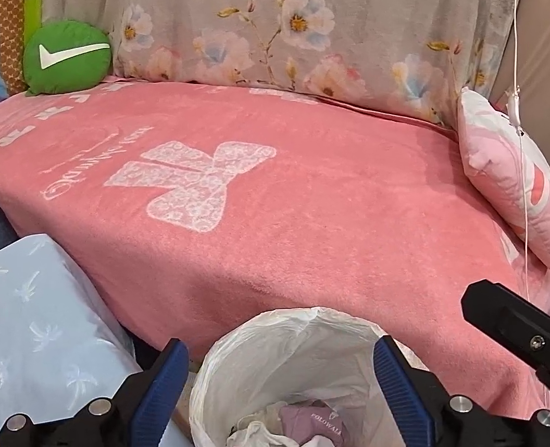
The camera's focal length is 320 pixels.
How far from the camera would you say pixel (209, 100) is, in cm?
Around 78.1 centimetres
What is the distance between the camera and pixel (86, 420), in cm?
Around 6.6 centimetres
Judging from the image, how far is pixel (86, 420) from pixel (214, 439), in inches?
Around 8.4 inches
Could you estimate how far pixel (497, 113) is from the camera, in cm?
Around 57.4 centimetres
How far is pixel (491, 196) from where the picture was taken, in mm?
Around 516 millimetres
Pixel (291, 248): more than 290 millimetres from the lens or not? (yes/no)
Yes
